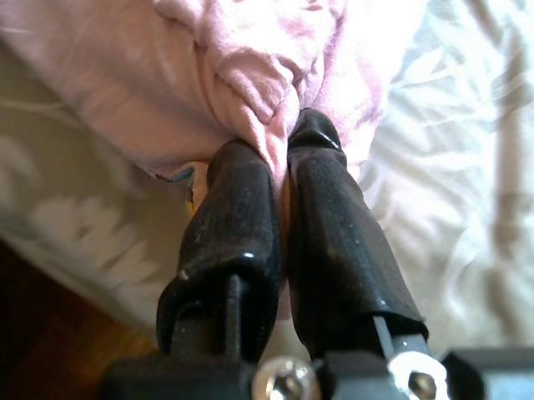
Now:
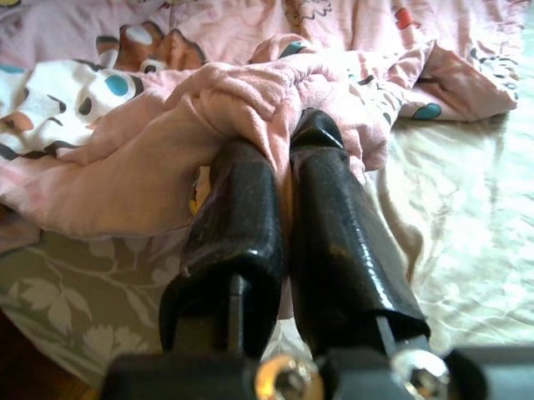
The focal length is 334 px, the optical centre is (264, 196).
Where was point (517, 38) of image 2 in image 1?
out of view
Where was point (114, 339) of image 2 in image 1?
[80, 221]
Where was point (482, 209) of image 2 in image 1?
out of view
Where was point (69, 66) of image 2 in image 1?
out of view
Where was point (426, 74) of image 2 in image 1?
out of view
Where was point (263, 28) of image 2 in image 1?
out of view
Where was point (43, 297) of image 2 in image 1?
out of view
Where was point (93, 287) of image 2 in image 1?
[34, 127]
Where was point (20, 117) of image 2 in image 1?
out of view
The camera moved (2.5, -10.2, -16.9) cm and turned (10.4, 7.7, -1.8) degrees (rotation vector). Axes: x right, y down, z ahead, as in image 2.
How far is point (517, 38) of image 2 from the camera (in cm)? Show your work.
Match in image 1: out of view, so can't triangulate
Depth by eye ≈ 74.8 cm
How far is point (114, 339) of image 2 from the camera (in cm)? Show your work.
Match in image 1: (80, 221)
Lens distortion: small
Corrected for the turn = (80, 221) rotated by (-10.4, -7.7, 1.8) degrees = (7, 281)
Disparity in x = 7 - 114 = -107 px
Pixels from centre = 7 - 264 = -257 px
Depth = (focal length × move right - pixels from centre × move ahead) / disparity = (334 × 2.5 - (-257) × (-16.9)) / (-107) = (835 - 4343.3) / (-107) = -3508.3 / (-107) = 32.8 cm
